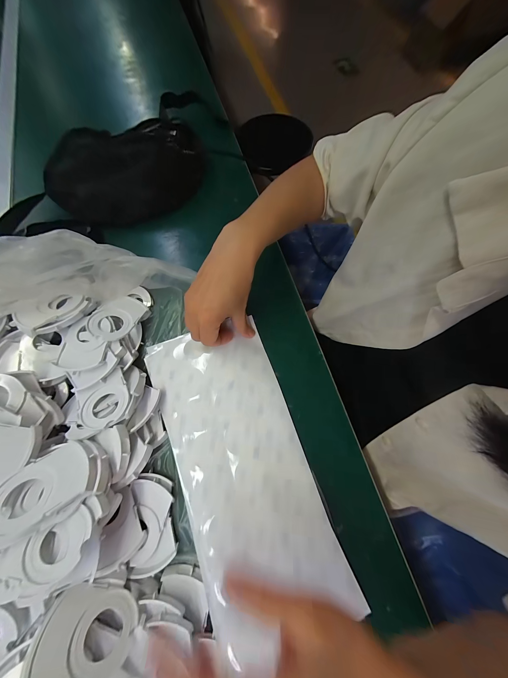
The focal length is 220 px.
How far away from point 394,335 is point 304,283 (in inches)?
38.80

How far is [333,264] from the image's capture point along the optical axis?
1164 mm

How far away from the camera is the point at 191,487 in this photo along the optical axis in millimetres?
254

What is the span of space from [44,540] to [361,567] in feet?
1.048

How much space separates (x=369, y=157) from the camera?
0.234 m

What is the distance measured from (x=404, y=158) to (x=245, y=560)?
0.415m

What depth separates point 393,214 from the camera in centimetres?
21.7

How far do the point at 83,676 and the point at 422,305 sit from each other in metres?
0.448

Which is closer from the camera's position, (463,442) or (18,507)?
(18,507)

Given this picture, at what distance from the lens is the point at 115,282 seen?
0.320 meters

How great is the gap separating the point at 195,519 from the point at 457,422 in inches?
11.72

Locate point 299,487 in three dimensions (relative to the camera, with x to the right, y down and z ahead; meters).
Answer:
(0.052, 0.169, 0.251)

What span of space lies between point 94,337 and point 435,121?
39.8cm

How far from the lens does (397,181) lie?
20.1 centimetres

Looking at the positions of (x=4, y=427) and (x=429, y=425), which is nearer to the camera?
(x=4, y=427)

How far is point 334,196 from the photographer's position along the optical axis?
0.924ft

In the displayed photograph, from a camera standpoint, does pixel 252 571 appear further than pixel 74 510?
Yes

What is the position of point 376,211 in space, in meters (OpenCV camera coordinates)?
(0.127, -0.132, 0.229)

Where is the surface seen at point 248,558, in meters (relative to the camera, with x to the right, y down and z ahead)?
(-0.006, 0.232, 0.233)

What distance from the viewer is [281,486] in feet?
0.828

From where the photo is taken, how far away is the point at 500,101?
145mm
